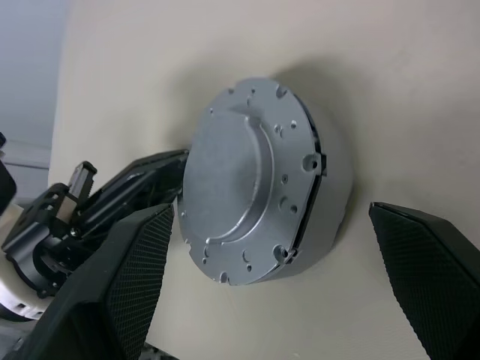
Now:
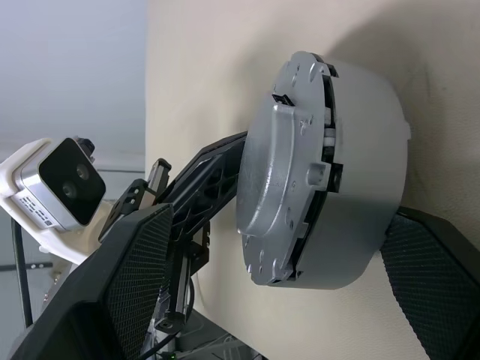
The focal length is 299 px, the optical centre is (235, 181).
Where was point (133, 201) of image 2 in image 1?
[50, 207]
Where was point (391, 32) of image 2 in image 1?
[310, 86]
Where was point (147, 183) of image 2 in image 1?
[68, 188]
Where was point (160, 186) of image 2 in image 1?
[82, 192]
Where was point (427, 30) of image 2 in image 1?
[337, 91]
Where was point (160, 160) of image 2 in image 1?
[84, 163]
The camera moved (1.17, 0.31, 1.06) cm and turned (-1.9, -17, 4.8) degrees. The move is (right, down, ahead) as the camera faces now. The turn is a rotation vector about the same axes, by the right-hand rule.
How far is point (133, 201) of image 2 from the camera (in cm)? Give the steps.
In image 1: (50, 207)
Lens distortion: small
Corrected for the turn = (50, 207) rotated by (1.9, 17, -4.8) degrees = (159, 205)
Disparity in x = 159 - 133 = 26 px
Pixels from centre = 159 - 235 = -76 px
Depth = (focal length · move right - pixels from centre · move ahead) / disparity = (299 · 1.17 - (-76) · 1.06) / 26 = (349.83 - (-80.56)) / 26 = 430.39 / 26 = 16.6 cm
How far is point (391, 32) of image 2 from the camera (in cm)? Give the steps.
In image 1: (310, 86)
Lens distortion: small
Corrected for the turn = (310, 86) rotated by (1.9, 17, -4.8) degrees = (406, 51)
Disparity in y = 51 - 32 = 19 px
Pixels from centre = 51 - 181 = -130 px
Depth = (focal length · move down - pixels from centre · move ahead) / disparity = (299 · 0.31 - (-130) · 1.06) / 19 = (92.69 - (-137.8)) / 19 = 230.49 / 19 = 12.1 cm
